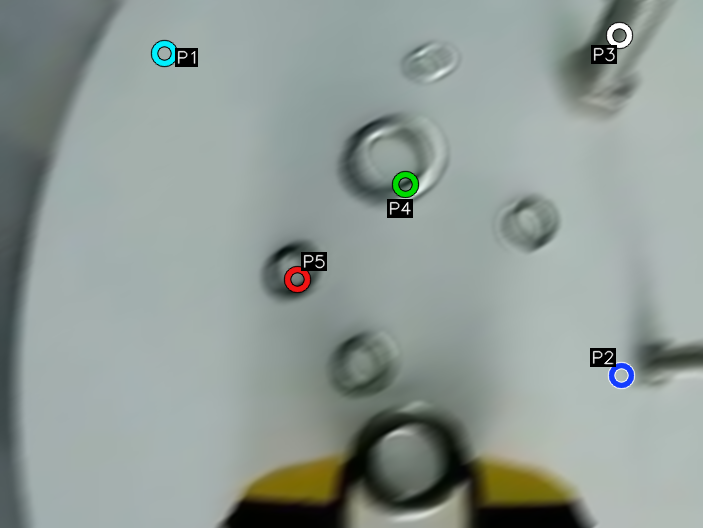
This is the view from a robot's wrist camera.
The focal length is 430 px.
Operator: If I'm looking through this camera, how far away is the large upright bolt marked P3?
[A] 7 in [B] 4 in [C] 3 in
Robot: B
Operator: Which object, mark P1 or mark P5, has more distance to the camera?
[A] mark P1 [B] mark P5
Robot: A
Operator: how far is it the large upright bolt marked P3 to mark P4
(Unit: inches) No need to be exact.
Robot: 4 in
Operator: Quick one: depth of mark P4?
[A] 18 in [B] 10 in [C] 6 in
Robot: C
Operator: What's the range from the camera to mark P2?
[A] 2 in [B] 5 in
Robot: B
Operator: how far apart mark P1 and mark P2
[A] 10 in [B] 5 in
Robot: A
